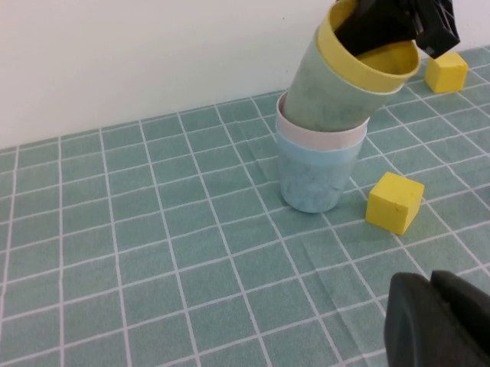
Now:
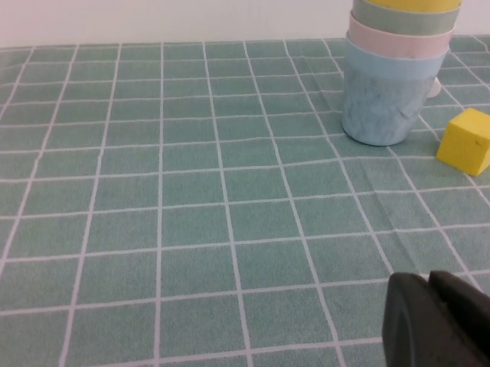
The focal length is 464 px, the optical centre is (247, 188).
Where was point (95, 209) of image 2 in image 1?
[65, 342]
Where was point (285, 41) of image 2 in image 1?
[217, 106]
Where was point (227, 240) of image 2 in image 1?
[192, 352]
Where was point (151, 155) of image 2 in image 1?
[109, 268]
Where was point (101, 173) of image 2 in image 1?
[64, 299]
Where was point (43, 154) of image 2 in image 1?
[6, 287]
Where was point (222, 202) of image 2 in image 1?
[182, 310]
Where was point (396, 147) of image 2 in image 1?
[331, 214]
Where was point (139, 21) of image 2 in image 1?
[74, 113]
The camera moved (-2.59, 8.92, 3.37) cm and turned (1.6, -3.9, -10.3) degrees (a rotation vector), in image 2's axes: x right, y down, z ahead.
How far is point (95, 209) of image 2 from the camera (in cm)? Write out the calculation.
In image 1: (65, 342)
Lens distortion: small
Corrected for the turn = (65, 342) rotated by (-1.6, 3.9, 10.3) degrees = (74, 320)
Shift in y = 320 − 209 = 111 px
Pixels from centre = 320 − 188 = 132 px
Depth = (focal length × move down − pixels from centre × move ahead) ÷ shift = (464 × 8.92 − 132 × 3.37) ÷ 111 = (4138.88 − 444.84) ÷ 111 = 3694.04 ÷ 111 = 33.3 cm
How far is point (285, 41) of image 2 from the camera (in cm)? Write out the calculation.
In image 1: (217, 106)
Lens distortion: small
Corrected for the turn = (217, 106) rotated by (-1.6, 3.9, 10.3) degrees = (262, 118)
Shift in y = 118 − 41 = 77 px
Pixels from centre = 118 − 188 = -70 px
Depth = (focal length × move down − pixels from centre × move ahead) ÷ shift = (464 × 8.92 − (-70) × 3.37) ÷ 77 = (4138.88 − (-235.9)) ÷ 77 = 4374.78 ÷ 77 = 56.8 cm
